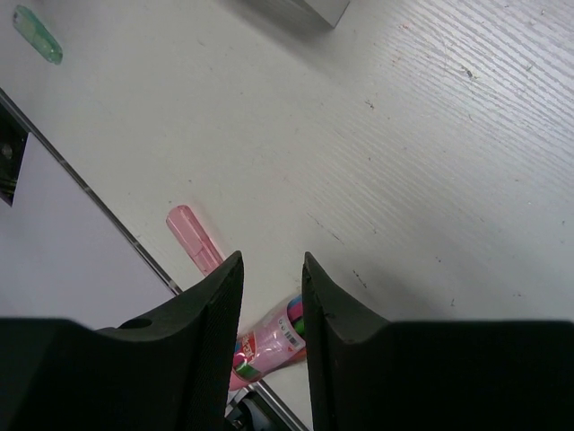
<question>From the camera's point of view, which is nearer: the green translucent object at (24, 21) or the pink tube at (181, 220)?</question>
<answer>pink tube</answer>
